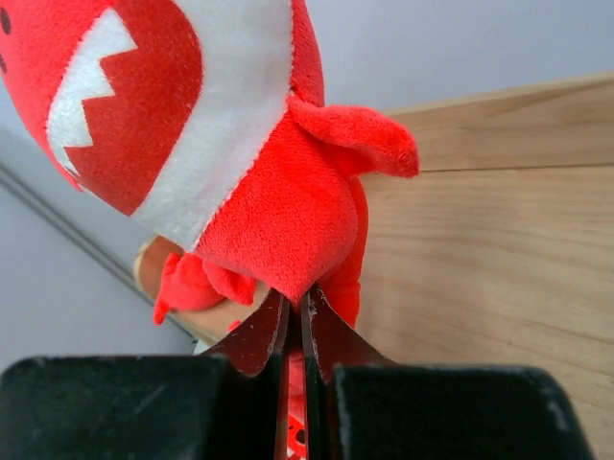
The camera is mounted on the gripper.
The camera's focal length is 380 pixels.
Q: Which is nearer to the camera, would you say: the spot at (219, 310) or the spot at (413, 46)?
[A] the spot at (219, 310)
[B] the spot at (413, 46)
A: A
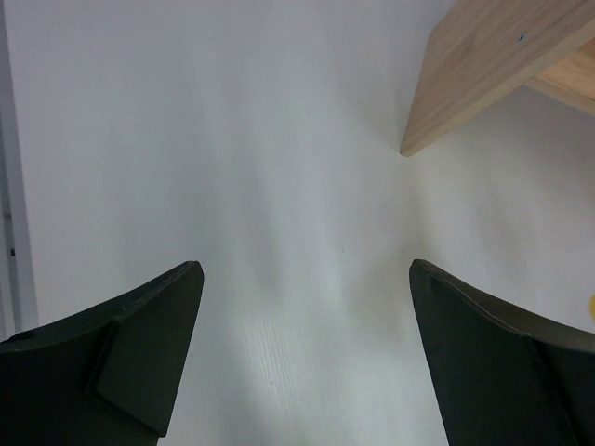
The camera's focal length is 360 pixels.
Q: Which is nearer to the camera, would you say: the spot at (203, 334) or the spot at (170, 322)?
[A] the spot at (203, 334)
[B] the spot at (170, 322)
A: B
